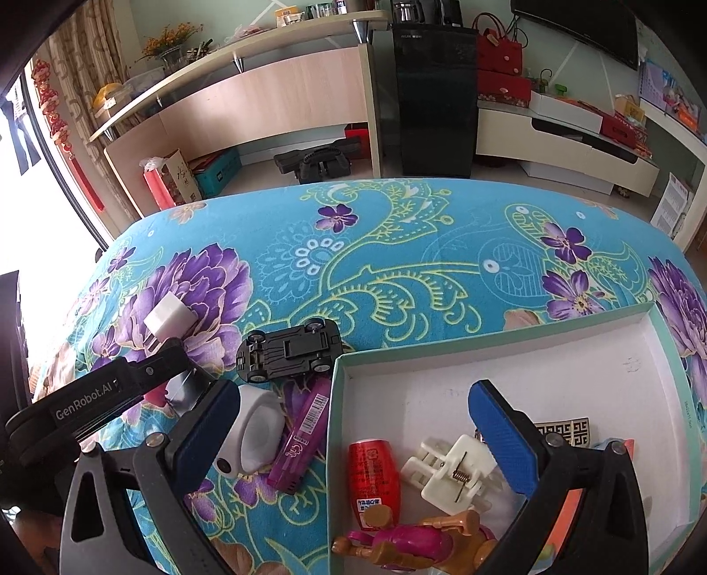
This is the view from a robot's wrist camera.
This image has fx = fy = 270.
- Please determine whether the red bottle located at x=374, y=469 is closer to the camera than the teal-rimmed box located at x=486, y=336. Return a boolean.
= true
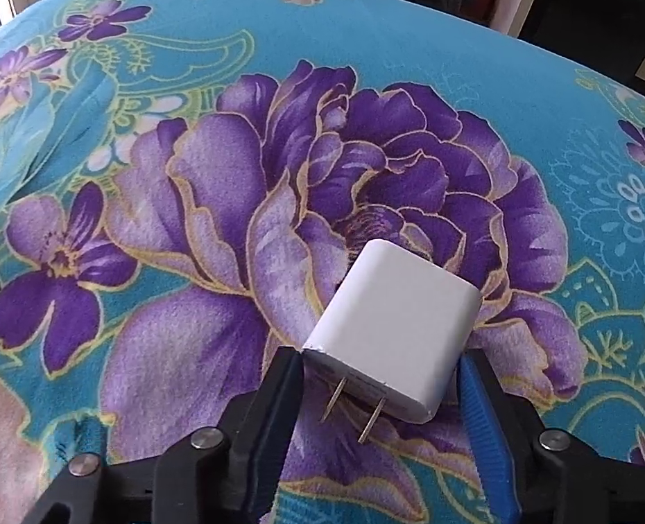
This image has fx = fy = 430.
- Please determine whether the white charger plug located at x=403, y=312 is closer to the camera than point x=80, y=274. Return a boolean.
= true
